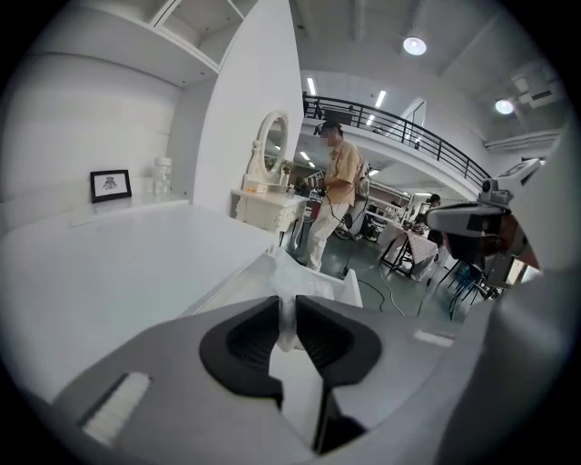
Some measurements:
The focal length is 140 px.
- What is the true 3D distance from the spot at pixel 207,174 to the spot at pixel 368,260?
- 2876 mm
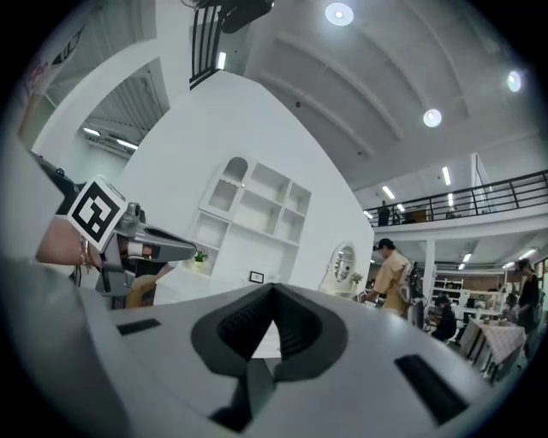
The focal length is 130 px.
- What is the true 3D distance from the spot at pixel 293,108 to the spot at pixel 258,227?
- 4880 mm
